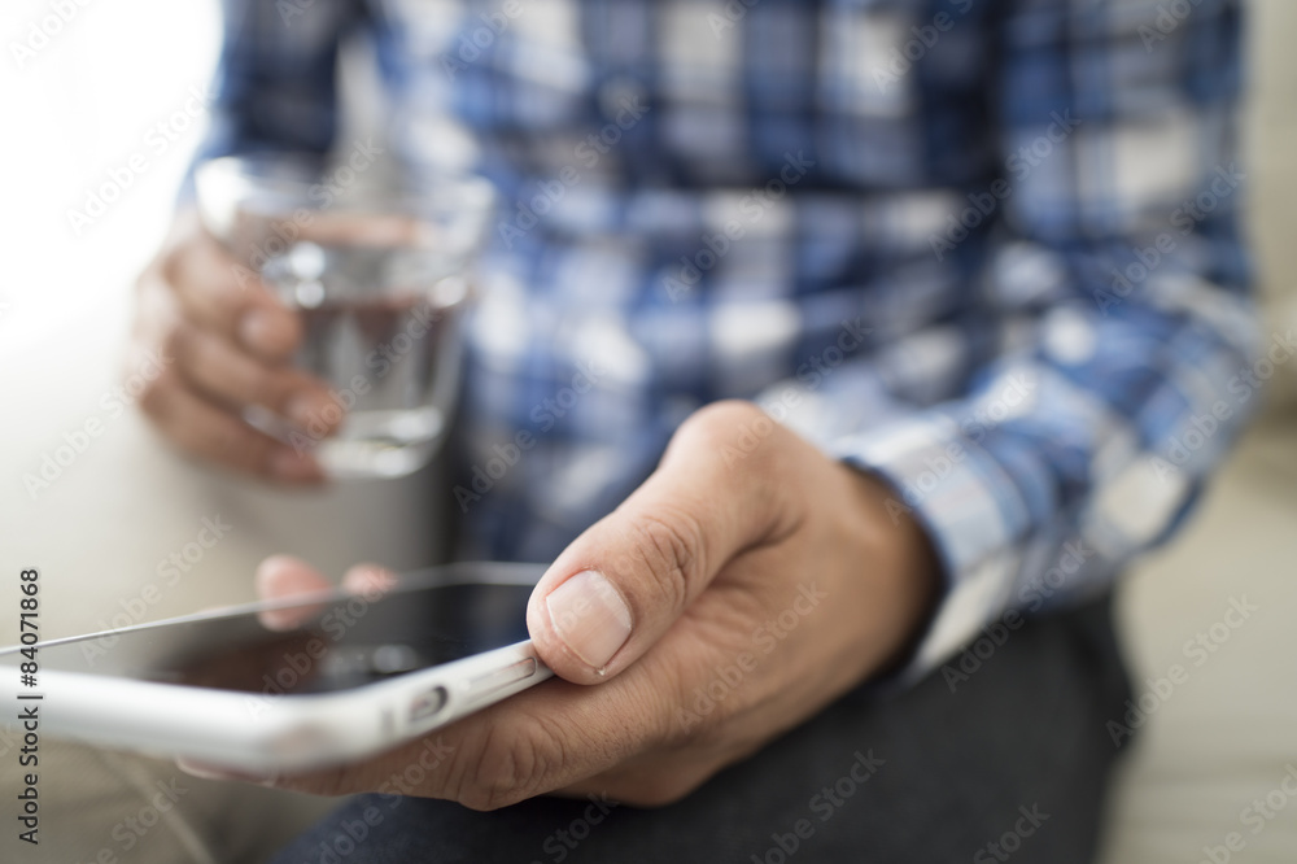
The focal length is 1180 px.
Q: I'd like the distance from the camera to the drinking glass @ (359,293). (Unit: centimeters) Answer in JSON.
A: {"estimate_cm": 32.3}
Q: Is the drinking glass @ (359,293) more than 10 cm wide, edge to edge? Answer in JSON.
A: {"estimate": false}
